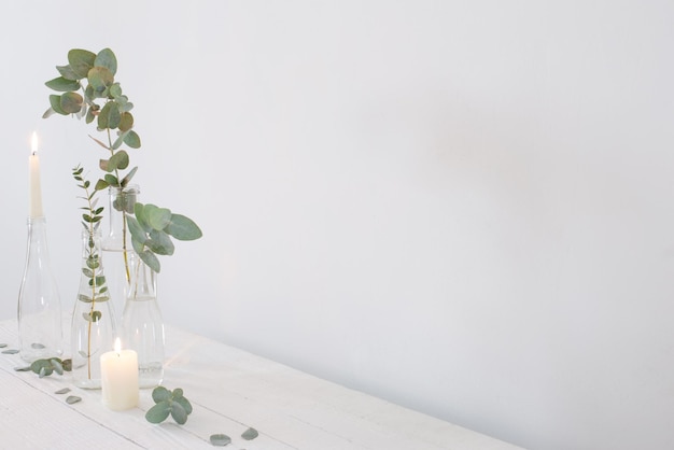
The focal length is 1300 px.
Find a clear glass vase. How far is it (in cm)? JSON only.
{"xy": [92, 315], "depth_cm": 204.4}
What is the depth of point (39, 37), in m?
2.824
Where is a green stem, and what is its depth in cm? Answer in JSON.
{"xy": [93, 289], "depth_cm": 205.0}
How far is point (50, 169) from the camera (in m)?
2.870
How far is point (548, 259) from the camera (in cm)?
188.4
